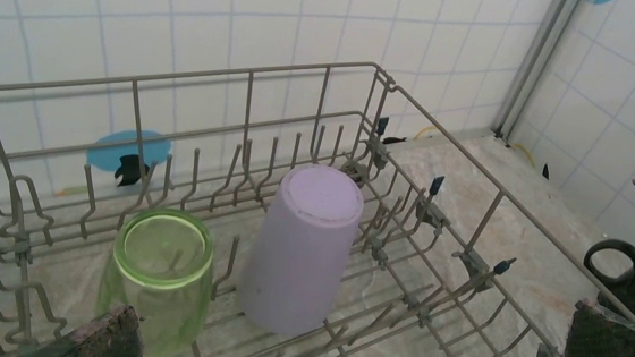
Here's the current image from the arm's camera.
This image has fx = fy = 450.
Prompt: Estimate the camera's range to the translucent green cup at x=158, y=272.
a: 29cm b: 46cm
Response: a: 29cm

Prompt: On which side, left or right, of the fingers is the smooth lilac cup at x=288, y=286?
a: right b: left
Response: b: left

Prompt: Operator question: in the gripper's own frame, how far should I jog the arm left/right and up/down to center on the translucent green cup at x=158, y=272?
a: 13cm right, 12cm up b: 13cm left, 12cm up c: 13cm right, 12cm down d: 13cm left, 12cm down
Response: d: 13cm left, 12cm down

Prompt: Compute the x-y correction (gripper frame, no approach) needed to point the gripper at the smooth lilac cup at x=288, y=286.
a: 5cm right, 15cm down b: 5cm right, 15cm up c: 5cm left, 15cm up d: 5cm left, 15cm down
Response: d: 5cm left, 15cm down

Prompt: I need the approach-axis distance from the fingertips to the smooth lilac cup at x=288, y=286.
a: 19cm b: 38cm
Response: a: 19cm

